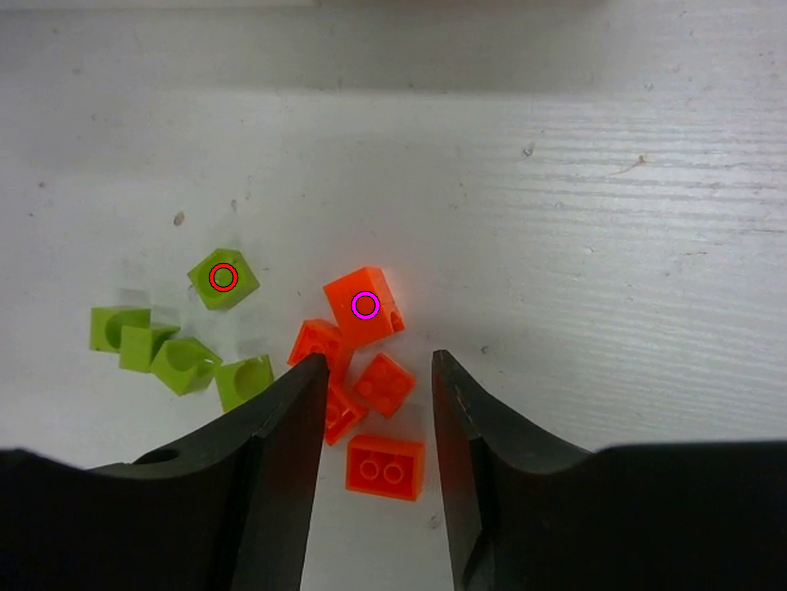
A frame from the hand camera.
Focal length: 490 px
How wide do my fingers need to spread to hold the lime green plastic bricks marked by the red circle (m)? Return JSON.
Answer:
{"value_m": 0.019}
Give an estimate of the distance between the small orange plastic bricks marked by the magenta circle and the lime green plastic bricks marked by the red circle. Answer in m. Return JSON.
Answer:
{"value_m": 0.055}
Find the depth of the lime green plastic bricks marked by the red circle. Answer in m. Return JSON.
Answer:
{"value_m": 0.169}
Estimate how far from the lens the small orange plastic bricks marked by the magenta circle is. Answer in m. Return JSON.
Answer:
{"value_m": 0.150}
